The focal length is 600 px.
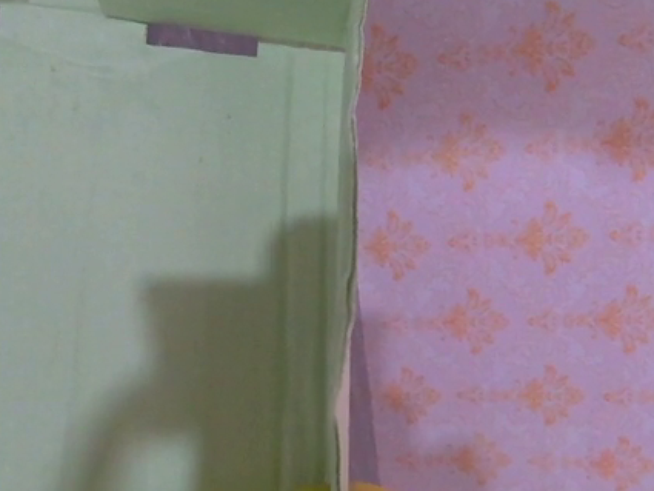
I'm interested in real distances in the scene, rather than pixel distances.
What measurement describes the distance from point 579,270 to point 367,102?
0.704ft

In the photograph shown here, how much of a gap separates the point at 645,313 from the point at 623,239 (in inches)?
2.58

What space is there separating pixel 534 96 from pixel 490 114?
3.4cm

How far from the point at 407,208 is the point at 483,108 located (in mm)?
97

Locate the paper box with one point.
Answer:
(73, 307)

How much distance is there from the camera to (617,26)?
419 mm

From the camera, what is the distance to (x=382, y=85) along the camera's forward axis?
0.469 meters

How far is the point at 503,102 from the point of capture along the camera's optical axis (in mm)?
451

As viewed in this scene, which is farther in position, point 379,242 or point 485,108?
point 379,242

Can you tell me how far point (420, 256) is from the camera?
50.2cm

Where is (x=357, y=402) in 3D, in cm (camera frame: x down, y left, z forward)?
(13.8, -2.7, 51.8)

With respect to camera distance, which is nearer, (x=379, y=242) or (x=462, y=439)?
(x=379, y=242)

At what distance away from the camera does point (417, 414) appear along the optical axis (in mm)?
549

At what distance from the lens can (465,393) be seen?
0.531 meters

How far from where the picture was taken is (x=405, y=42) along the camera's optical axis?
1.493 feet

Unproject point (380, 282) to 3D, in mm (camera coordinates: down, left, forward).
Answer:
(32, -47, 518)

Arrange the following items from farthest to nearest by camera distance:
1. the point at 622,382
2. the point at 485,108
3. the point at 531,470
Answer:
the point at 531,470
the point at 622,382
the point at 485,108

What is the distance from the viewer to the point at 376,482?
1.871 ft
